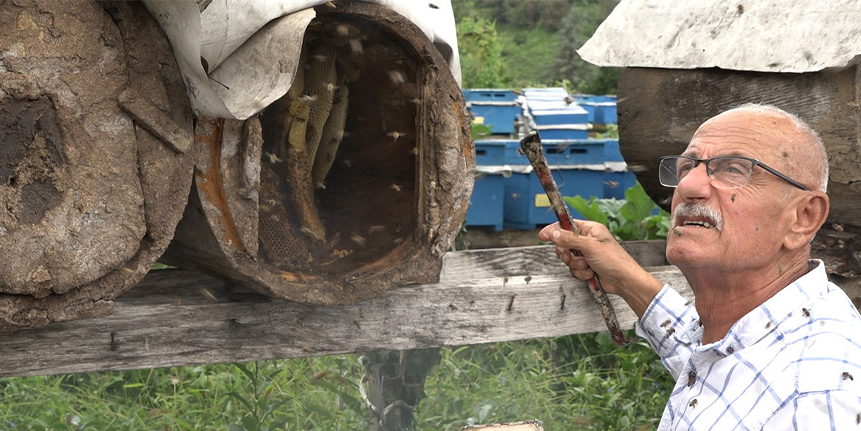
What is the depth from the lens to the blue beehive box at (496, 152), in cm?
682.4
